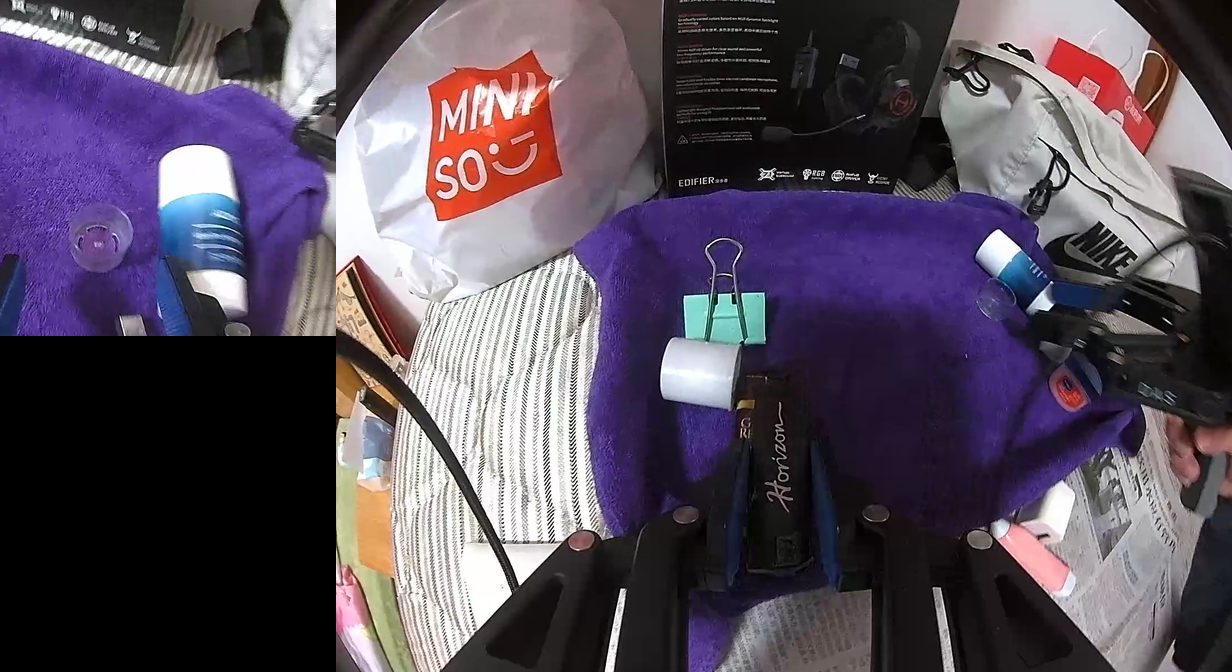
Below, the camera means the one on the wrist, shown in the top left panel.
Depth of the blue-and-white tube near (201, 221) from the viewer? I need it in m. ~0.141 metres
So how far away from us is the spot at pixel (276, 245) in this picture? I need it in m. ~0.154 metres
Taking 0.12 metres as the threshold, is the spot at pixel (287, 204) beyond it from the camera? yes
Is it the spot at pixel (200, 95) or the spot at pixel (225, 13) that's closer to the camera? the spot at pixel (200, 95)
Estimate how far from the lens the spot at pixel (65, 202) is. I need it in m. ~0.168 metres
